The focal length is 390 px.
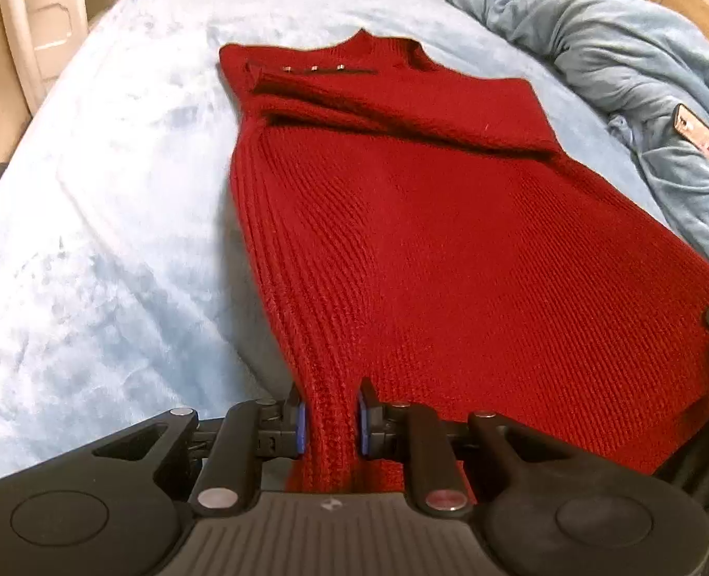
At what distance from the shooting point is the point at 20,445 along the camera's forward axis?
17.1 cm

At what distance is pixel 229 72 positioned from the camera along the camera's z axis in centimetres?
40.0

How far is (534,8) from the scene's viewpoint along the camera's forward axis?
69.0 cm

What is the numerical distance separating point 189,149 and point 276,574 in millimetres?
374

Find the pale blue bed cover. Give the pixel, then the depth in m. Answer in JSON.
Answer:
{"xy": [100, 235], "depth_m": 0.266}

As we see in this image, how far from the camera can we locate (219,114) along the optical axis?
1.225 feet

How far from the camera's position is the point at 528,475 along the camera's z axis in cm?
6.5

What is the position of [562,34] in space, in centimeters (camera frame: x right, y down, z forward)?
(50.6, -60.5, 67.9)

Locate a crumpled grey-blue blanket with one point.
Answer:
(658, 99)

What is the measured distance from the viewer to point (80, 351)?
0.709 ft

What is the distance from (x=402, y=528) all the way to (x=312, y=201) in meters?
0.24

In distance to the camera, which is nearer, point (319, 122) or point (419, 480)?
point (419, 480)

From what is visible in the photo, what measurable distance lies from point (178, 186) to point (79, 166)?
0.397 ft

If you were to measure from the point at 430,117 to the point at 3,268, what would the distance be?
452 mm

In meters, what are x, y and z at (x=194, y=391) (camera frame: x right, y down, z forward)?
(-0.102, 0.066, 0.226)

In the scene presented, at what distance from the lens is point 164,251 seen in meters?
0.27

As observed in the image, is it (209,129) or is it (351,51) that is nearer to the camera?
(209,129)

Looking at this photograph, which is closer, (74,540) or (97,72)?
(74,540)

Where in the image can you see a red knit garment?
(424, 235)

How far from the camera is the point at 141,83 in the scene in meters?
0.38
